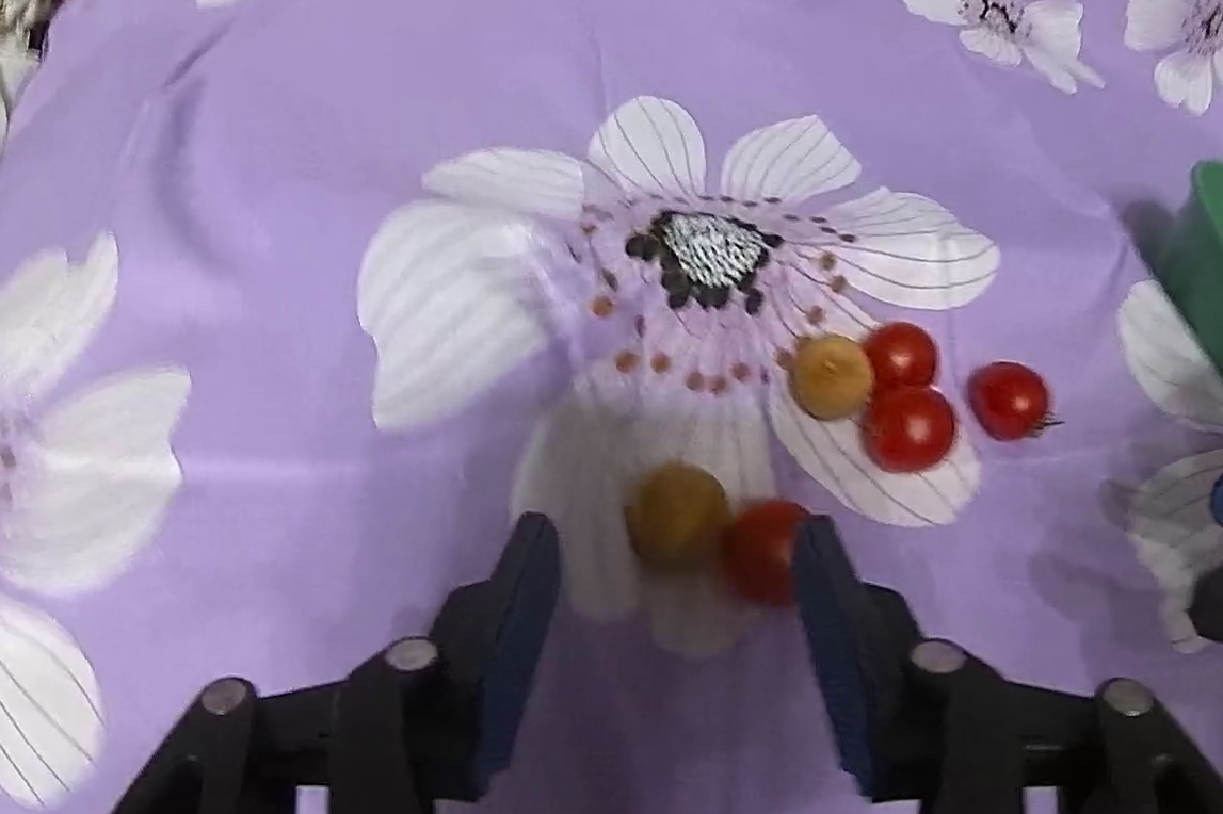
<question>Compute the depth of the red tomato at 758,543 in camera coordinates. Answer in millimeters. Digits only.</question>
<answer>160</answer>
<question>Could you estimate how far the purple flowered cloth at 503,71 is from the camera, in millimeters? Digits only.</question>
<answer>301</answer>
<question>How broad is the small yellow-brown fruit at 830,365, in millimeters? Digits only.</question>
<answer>27</answer>
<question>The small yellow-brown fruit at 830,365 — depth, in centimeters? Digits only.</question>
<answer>20.2</answer>
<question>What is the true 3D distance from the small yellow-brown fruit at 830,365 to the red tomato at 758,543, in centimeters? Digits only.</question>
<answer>6.7</answer>
